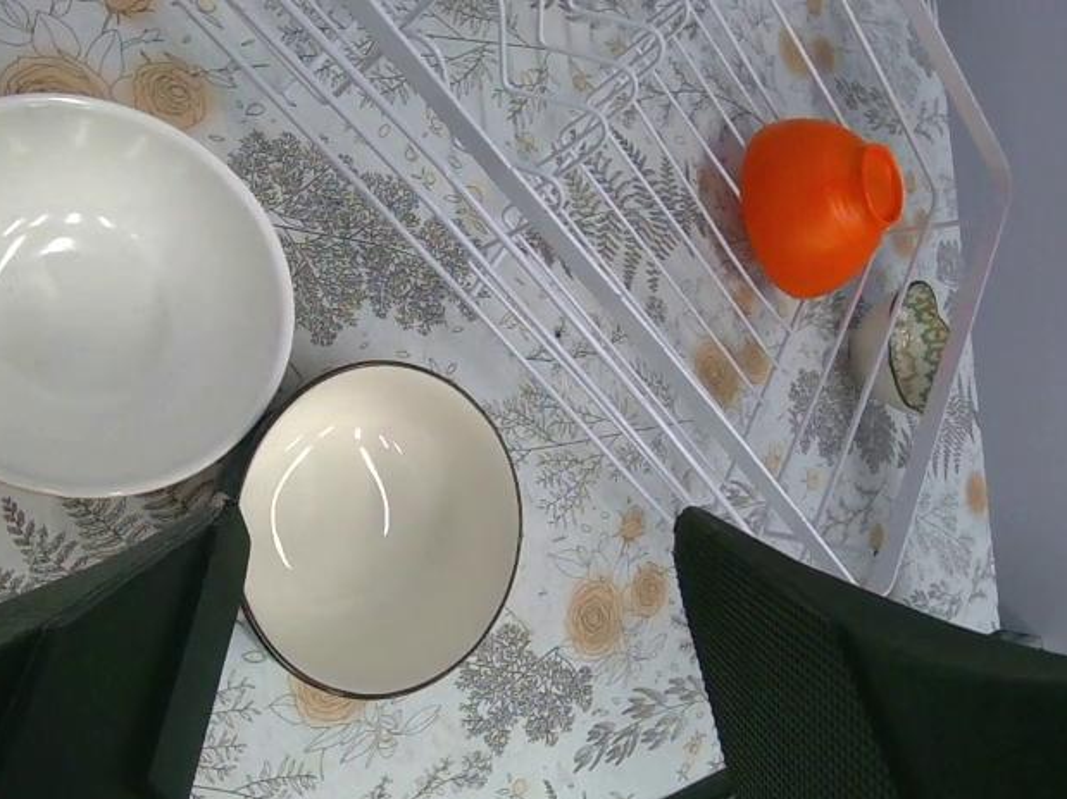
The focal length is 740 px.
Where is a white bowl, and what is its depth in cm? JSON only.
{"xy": [68, 293], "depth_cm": 25.0}
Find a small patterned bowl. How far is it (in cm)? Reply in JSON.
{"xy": [921, 331], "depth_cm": 54.9}
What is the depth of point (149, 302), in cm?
25.9
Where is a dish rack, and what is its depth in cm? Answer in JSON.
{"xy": [571, 111], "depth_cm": 40.4}
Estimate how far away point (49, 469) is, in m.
0.208
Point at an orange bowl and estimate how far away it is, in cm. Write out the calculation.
Pixel: (819, 176)
Opposite edges: (823, 121), (823, 295)
Size in pixels = 295 − 121 = 174 px
Physical size ≈ 10.1 cm
Distance = focal length × physical size ÷ size in pixels = 740 × 10.1 ÷ 174 = 43.0 cm
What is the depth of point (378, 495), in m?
0.316
